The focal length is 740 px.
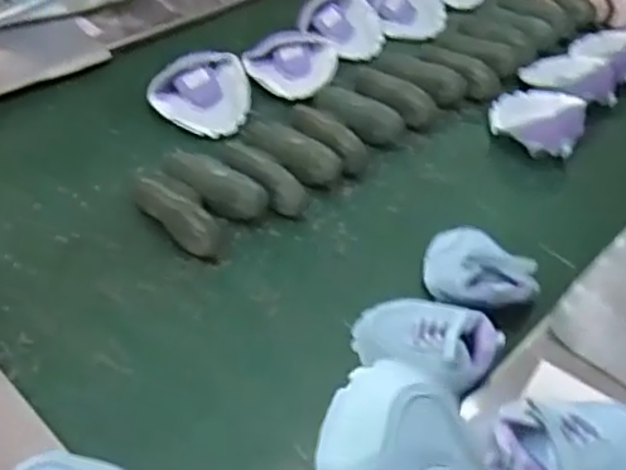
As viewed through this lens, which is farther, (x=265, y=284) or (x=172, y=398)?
(x=265, y=284)

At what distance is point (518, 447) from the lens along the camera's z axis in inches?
26.37

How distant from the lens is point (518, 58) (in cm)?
130.8

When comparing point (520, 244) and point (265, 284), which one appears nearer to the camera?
point (265, 284)

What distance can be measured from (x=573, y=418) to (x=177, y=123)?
0.687 m

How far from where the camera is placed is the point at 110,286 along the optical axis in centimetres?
88.5

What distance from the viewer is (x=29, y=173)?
99.2 cm

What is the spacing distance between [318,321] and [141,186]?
0.967ft

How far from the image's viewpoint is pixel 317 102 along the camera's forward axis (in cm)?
115.5

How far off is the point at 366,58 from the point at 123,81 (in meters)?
0.419

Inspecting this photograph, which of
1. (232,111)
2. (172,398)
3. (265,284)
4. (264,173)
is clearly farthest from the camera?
(232,111)

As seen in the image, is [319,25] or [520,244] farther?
[319,25]

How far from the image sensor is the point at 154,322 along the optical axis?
2.780 ft

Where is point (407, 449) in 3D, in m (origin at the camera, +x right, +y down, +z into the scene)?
(0.050, 0.114, 0.392)

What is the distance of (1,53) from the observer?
3.689ft

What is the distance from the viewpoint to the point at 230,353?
0.820 metres

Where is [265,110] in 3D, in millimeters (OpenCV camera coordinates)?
(-74, -194, 1152)

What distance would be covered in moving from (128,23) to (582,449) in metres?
0.969

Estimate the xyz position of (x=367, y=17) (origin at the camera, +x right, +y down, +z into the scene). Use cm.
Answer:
(9.9, -39.2, 132.6)

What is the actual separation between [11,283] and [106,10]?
570 millimetres

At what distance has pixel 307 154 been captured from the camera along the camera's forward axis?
3.343ft

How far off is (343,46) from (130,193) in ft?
1.666

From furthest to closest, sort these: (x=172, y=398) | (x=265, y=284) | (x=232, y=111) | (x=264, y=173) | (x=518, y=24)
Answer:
(x=518, y=24)
(x=232, y=111)
(x=264, y=173)
(x=265, y=284)
(x=172, y=398)
